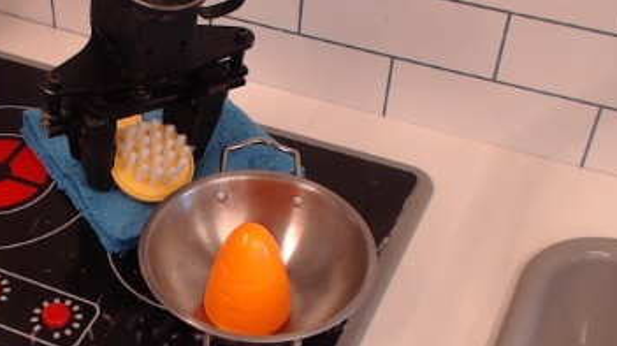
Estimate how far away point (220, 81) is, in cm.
48.5
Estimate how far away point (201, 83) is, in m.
0.49
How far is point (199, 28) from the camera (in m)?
0.48
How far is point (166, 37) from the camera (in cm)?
44.5
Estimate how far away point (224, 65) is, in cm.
48.7
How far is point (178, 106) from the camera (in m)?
0.52
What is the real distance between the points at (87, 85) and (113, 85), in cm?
1.1
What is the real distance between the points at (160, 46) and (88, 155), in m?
0.06
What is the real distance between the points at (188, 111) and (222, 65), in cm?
3.1
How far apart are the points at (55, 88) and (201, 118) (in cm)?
8.0
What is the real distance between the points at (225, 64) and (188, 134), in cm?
4.3
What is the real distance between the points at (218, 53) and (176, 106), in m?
0.05
